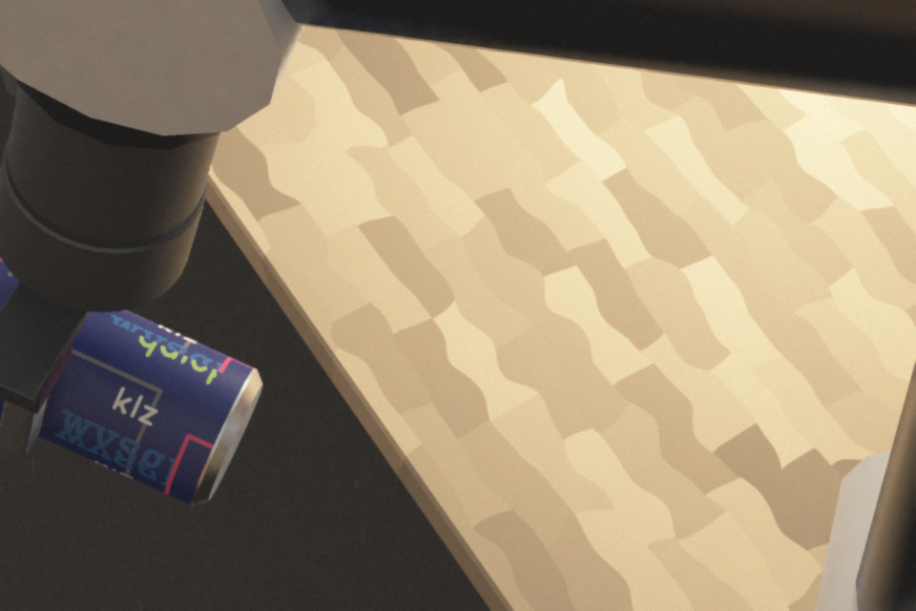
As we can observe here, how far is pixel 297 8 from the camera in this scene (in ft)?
1.44

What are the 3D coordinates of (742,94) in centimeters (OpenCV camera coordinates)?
(15.0, -11.1, 96.8)

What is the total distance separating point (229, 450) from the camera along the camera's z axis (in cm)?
63.5

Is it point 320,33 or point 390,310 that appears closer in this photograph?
point 390,310

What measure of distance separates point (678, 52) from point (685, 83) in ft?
1.94

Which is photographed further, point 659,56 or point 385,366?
point 385,366

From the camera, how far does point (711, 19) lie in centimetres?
37.4

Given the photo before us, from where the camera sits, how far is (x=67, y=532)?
5.377ft

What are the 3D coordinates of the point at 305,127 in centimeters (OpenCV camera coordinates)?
(-7.9, -9.3, 95.7)

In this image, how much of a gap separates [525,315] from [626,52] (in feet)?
1.65

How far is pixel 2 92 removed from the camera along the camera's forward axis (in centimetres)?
190.1

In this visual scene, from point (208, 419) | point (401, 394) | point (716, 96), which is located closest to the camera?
point (208, 419)

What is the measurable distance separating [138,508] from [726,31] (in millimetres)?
1343

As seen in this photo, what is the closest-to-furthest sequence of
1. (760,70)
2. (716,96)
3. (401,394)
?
(760,70)
(401,394)
(716,96)

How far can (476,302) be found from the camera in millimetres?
900

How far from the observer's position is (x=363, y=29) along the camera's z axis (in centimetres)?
43.6

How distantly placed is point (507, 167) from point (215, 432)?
0.35 metres

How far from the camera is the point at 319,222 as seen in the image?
0.93 meters

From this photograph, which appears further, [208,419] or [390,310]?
[390,310]

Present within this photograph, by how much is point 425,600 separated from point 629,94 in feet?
2.44

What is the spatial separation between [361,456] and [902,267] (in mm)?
842

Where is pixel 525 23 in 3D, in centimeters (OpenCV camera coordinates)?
(1.5, -6.2, 40.2)

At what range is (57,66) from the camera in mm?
473
